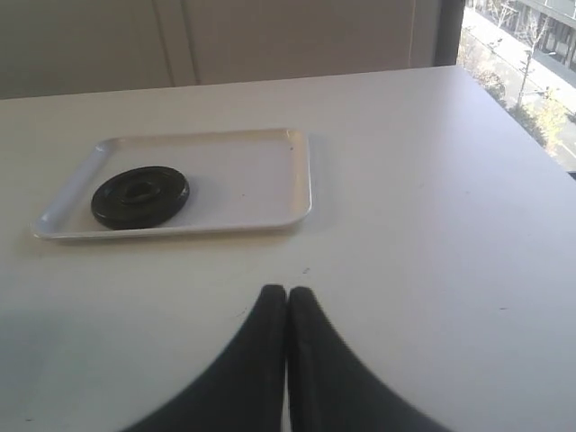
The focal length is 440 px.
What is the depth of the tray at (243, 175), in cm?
45.8
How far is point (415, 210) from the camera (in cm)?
40.1
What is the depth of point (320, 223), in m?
0.40
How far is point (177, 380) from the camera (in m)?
0.28
